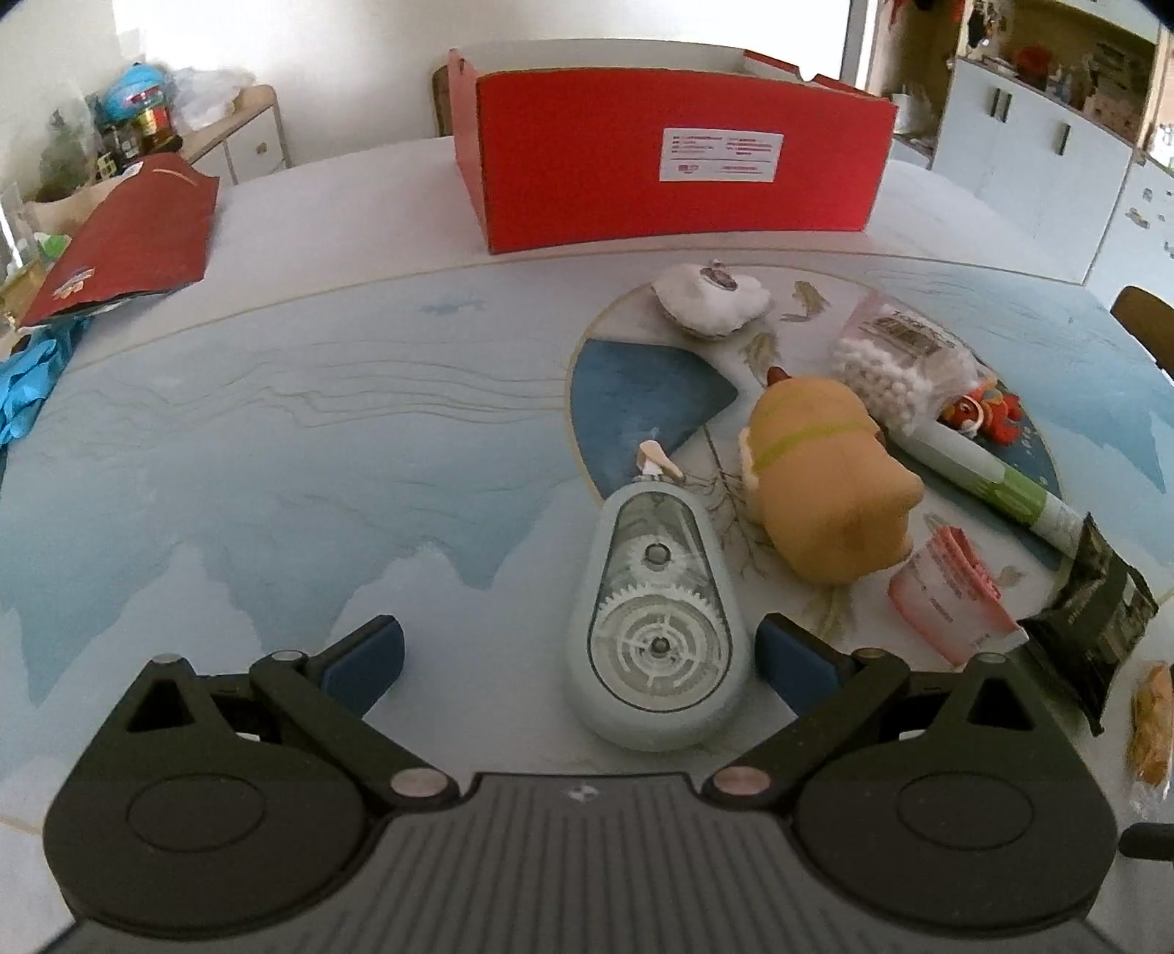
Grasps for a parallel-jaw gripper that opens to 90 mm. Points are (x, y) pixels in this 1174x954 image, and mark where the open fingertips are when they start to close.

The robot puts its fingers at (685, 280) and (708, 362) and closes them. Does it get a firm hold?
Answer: Yes

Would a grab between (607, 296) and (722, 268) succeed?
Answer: No

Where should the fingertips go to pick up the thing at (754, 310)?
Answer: [[632, 314], [791, 324]]

